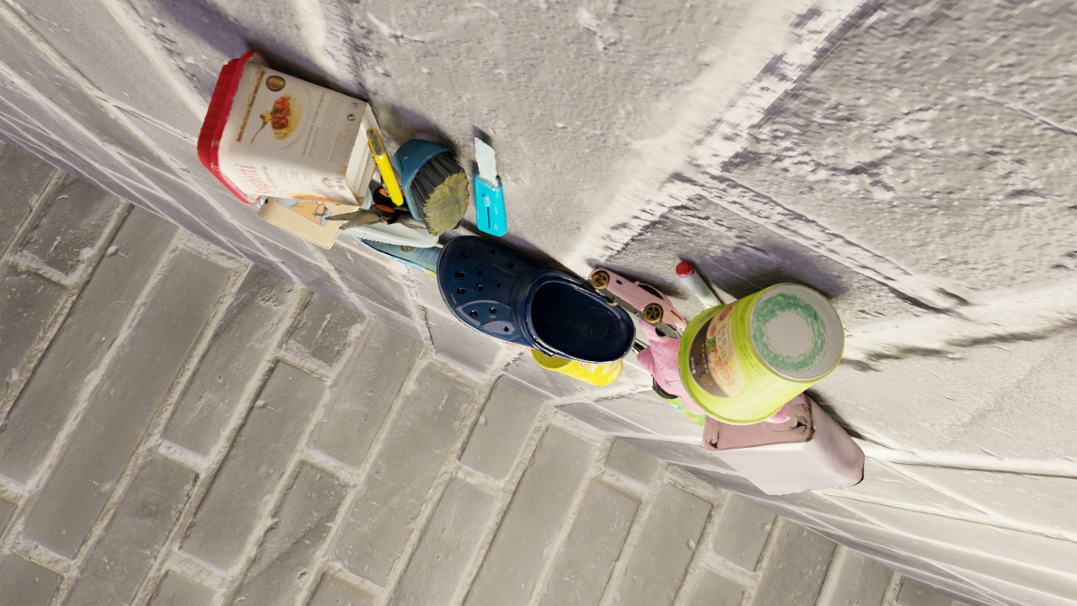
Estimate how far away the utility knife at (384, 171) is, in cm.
70.9
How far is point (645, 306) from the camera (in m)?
0.785
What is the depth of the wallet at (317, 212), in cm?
81.3
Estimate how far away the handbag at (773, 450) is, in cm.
100.5
